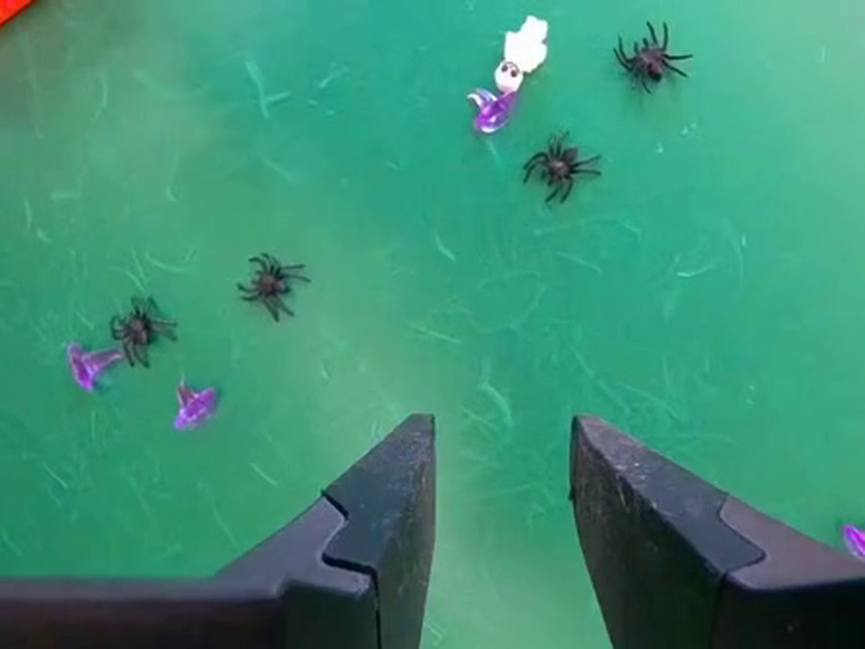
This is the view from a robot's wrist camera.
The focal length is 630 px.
the black spider at (558, 161) vertical offset from gripper line, gripper frame (centimeters) = 3.3 up
the white ghost at (528, 39) vertical offset from gripper line, gripper frame (centimeters) = 8.6 up
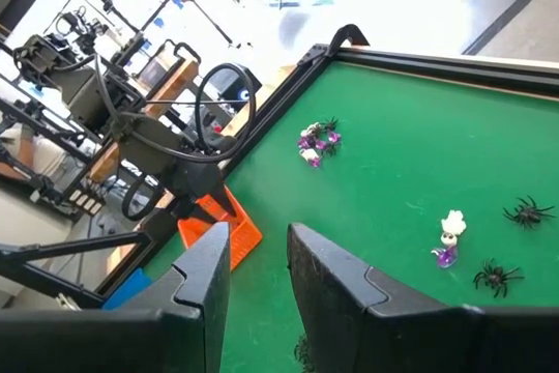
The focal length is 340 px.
the purple trinket at (447, 254) vertical offset from gripper line, gripper frame (centimeters) = 11.6 down
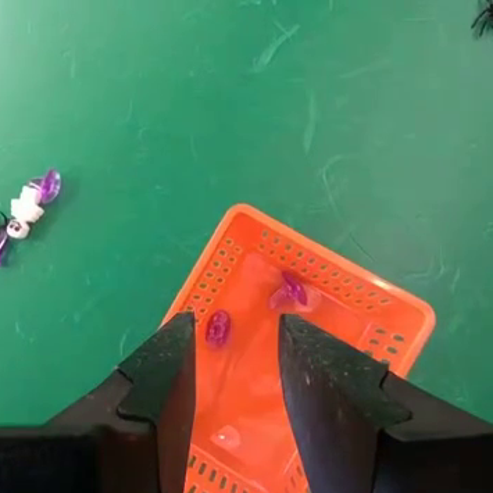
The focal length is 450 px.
the orange perforated plastic tray at (243, 465) vertical offset from gripper line, gripper frame (centimeters) = 15.7 down
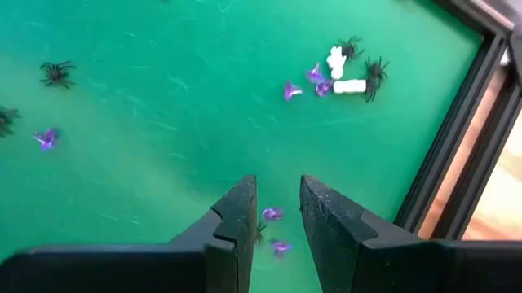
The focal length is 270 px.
the black spider at (57, 74) vertical offset from gripper line, gripper frame (centimeters) = 2.9 up
